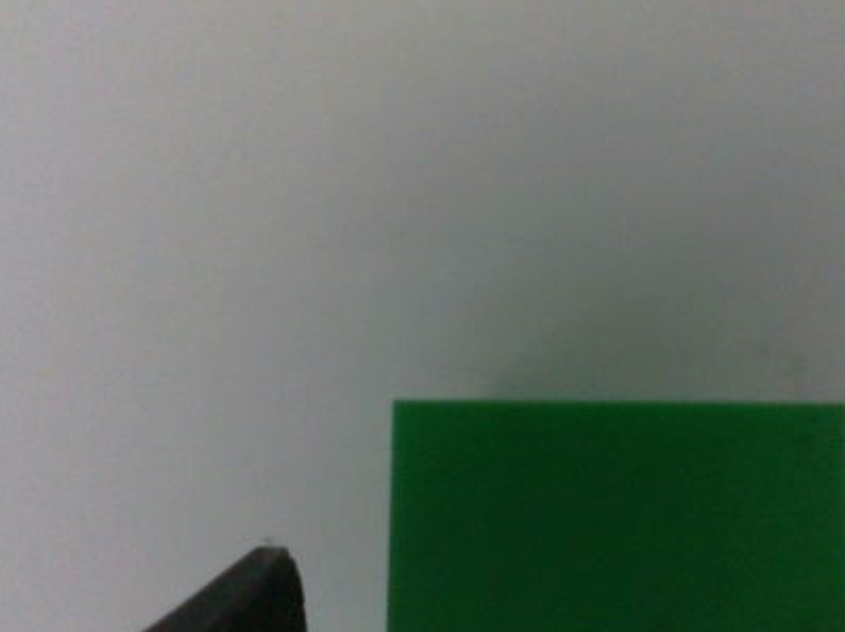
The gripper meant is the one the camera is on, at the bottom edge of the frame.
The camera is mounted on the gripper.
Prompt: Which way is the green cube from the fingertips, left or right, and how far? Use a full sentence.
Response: The left/right gap between the gripper fingers and the green cube measures 0.2 cm right.

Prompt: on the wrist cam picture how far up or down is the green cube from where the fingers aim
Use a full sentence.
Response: In the wrist view, the vertical jog that puts the tool tip in line with the green cube is 1.1 cm up.

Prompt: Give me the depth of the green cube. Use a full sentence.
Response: The photo places the green cube at a depth of 10.6 cm.

